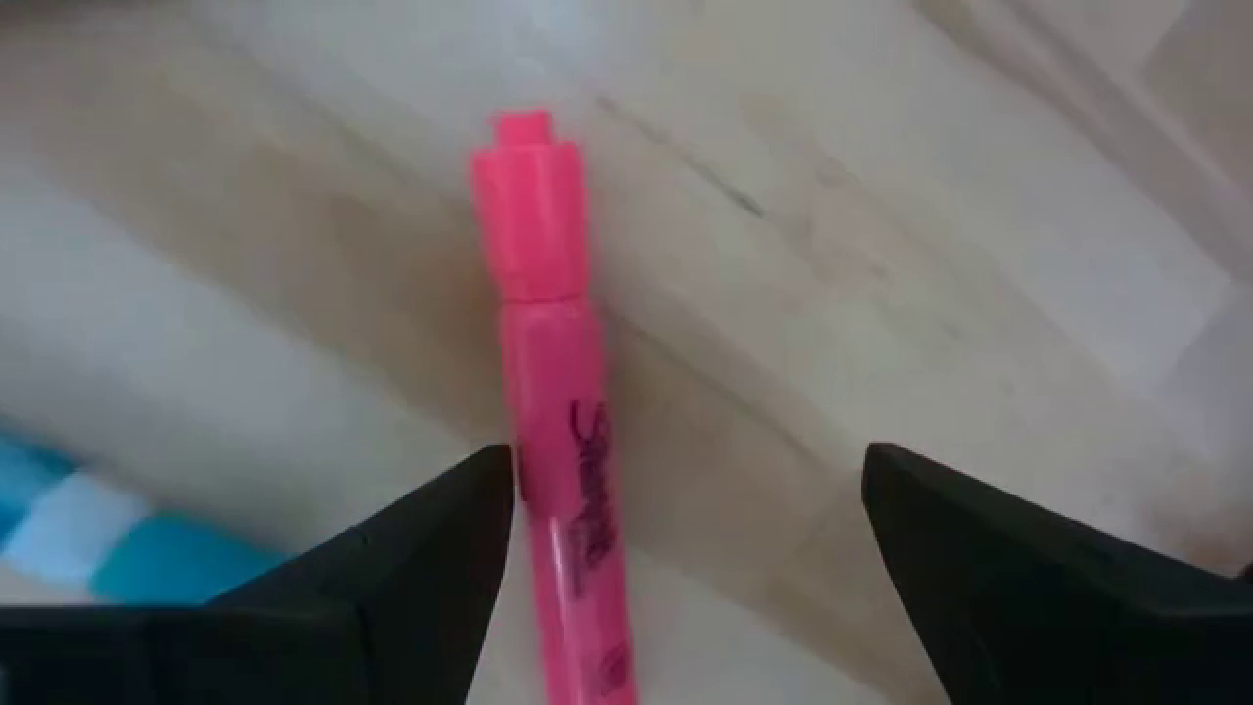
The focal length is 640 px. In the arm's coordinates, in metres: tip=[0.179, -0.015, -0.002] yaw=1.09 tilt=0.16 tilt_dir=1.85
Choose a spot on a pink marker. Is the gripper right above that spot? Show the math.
Pink marker: at (553, 410)
Spot straight below the gripper: (673, 432)
Offset right in the picture ≈ -0.023 m
Offset up in the picture ≈ 0.012 m
Picture right, in the arm's axes = (cos(yaw), sin(yaw)) = (cos(1.09), sin(1.09)) = (0.462, 0.887)
Picture up, in the arm's axes = (-sin(yaw), cos(yaw)) = (-0.887, 0.462)
Move = offset right × picture right + offset up × picture up = -0.023 × (0.462, 0.887) + 0.012 × (-0.887, 0.462) = (-0.021, -0.015) m
New position = tip + move = (0.179, -0.015) + (-0.021, -0.015) = (0.158, -0.030) m
Distance to move = √((-0.021)² + (-0.015)²) = 0.026 m
Lined up (within 0.02 m)? 0.026 ≥ 0.02, so no
